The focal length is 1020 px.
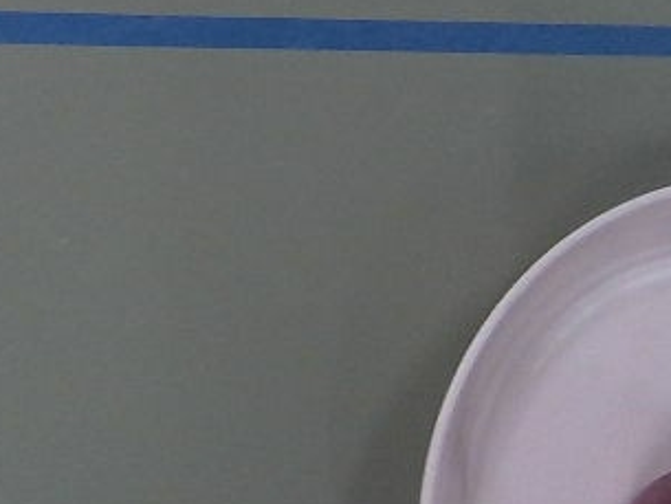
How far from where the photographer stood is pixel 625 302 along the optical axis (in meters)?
0.326

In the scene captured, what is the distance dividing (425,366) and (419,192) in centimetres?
5.5

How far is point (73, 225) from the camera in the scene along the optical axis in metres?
0.316

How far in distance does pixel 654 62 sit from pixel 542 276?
0.290 feet

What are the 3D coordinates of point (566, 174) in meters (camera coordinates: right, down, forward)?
(0.075, -0.025, 0.332)

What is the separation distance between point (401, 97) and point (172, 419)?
124 mm

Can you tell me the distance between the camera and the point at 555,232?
1.088 ft

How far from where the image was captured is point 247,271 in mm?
322

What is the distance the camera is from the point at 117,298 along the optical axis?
0.318 metres

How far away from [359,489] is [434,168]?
10.3 cm

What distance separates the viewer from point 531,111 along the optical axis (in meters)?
0.331

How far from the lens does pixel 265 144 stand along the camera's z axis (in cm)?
32.3

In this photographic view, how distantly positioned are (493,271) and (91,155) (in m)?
0.133

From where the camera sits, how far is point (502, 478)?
1.058 ft

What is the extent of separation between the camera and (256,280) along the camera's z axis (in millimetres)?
322

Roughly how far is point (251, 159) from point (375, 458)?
0.331 ft

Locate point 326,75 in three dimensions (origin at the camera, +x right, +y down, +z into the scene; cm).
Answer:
(-0.3, -5.7, 32.5)

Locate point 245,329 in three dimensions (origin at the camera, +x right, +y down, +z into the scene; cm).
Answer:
(-2.8, 2.4, 32.2)
